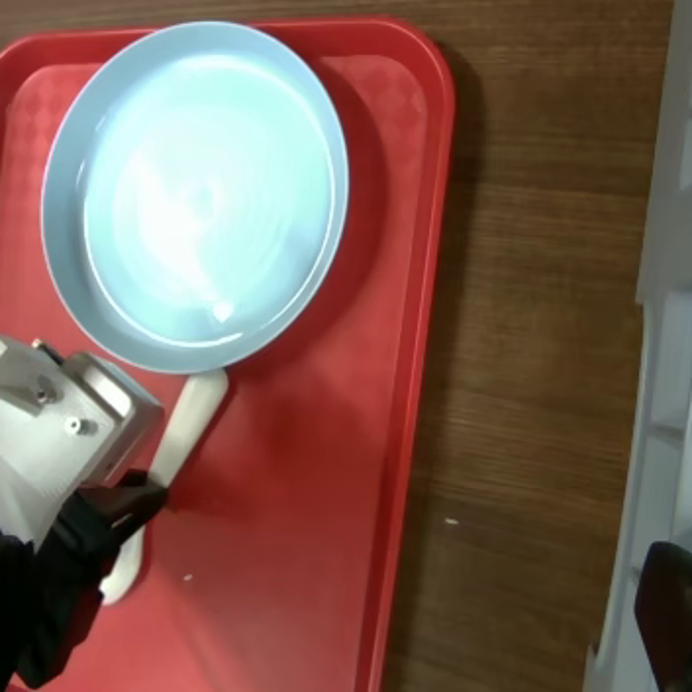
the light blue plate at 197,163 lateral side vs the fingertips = left
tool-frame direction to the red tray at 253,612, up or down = down
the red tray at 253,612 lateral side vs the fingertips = left
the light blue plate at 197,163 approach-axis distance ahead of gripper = 28.4 centimetres
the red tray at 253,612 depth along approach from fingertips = 17.0 centimetres
